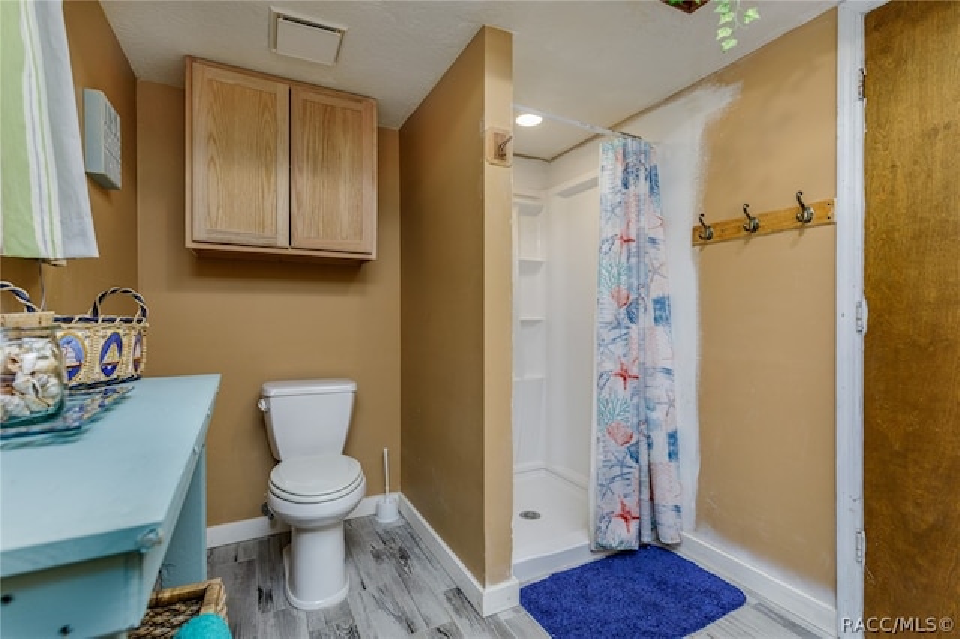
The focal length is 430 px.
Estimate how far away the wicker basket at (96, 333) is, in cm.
98.9
